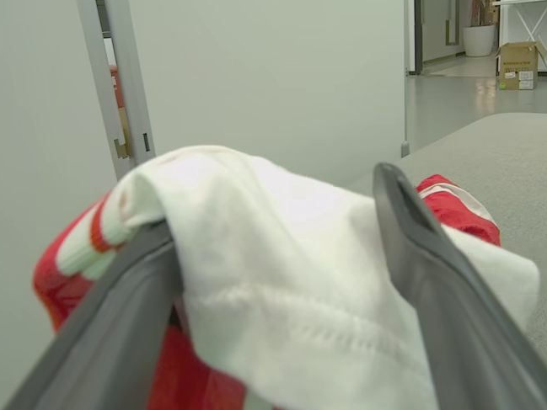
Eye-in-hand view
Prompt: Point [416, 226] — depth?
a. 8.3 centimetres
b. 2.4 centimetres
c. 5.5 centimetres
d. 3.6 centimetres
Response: a

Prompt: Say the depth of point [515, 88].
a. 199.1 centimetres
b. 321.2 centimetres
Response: b

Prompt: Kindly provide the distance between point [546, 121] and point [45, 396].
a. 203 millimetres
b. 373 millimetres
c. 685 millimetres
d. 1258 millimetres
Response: d

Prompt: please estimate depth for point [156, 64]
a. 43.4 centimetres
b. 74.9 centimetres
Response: b

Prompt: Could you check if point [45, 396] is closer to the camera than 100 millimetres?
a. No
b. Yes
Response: b

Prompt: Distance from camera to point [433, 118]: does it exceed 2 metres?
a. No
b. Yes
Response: b

